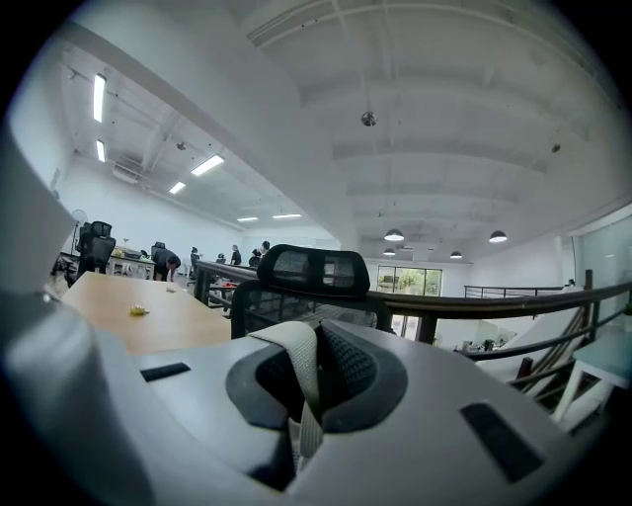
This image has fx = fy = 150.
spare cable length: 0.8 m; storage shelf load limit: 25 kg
How much distance separates the camera from pixel (189, 213)? Roughly is fine.
Answer:
Roughly 4.7 m.
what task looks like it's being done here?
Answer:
handling a pale fabric strap
What's the depth of pixel (330, 111) in this frame? Roughly is fine.
Answer:
Roughly 2.0 m from the viewpoint.
What distance separates the chair seen at (310, 273) from the camera? Roughly is fine.
Answer:
Looks like 0.5 m.
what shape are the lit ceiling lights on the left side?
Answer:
they're long, thin rectangles.
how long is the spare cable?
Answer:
the spare cable is 0.8 m long.
I need to know: is pixel (446, 192) over 5.7 m from the camera? (yes/no)
Answer:
No
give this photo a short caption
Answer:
fisheye view of a bright open office
